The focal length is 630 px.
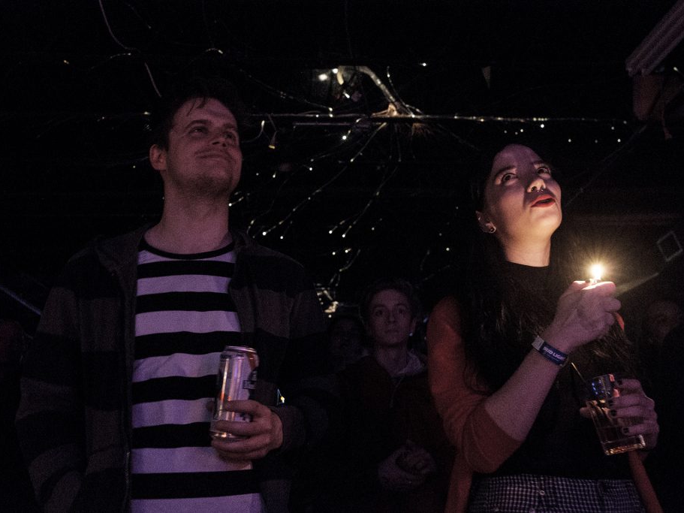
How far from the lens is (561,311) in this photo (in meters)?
1.65

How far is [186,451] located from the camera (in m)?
1.63

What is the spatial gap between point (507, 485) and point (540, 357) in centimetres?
35

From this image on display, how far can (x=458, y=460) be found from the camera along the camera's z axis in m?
1.79

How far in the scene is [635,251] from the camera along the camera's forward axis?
7328mm

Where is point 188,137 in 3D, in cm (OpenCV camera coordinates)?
(-51, -40, 207)

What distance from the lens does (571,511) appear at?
5.10 feet

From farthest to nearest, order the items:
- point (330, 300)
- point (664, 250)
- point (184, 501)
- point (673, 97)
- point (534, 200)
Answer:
point (330, 300), point (664, 250), point (673, 97), point (534, 200), point (184, 501)

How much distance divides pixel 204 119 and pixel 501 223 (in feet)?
3.43

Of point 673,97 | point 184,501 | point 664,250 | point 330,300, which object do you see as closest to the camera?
point 184,501

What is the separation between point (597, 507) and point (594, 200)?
5.27m

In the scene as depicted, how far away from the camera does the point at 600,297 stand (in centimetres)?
161

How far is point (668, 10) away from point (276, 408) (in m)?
3.14

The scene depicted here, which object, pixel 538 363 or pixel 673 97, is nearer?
pixel 538 363

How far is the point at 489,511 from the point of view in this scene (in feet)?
5.38

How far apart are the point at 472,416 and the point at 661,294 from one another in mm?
6645

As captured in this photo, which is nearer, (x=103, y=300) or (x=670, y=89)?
(x=103, y=300)

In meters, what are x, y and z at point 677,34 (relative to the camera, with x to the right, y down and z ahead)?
(1.75, -1.16, 3.29)

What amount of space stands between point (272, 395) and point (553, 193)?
1059mm

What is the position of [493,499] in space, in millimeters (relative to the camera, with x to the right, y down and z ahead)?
(398, 638, 1653)

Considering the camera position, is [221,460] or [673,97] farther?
[673,97]

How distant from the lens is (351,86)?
4.24 m

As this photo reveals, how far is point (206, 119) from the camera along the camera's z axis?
2100 millimetres
